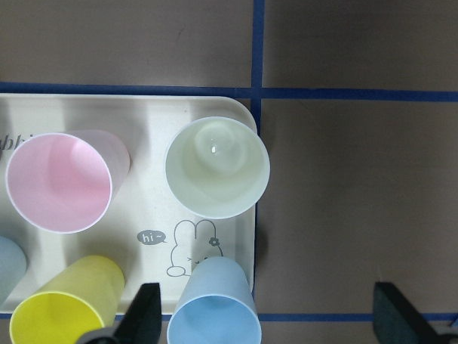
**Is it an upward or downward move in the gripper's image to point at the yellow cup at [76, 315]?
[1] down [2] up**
1

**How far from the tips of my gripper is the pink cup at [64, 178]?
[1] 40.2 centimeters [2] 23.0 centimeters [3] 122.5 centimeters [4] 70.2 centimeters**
2

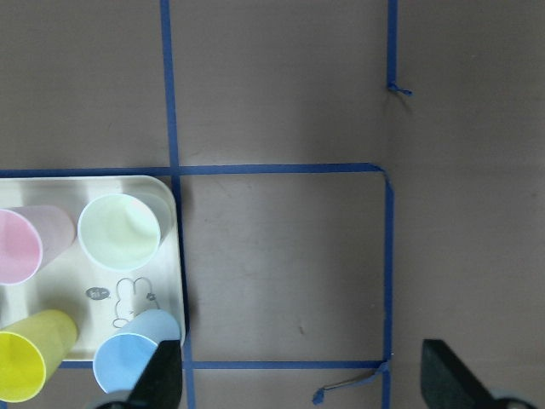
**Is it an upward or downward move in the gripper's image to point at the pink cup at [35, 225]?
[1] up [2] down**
1

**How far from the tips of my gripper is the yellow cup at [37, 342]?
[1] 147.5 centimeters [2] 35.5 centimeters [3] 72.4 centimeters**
2

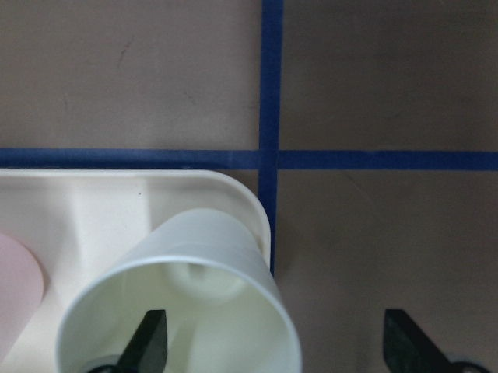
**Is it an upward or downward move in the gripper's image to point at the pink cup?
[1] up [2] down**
1

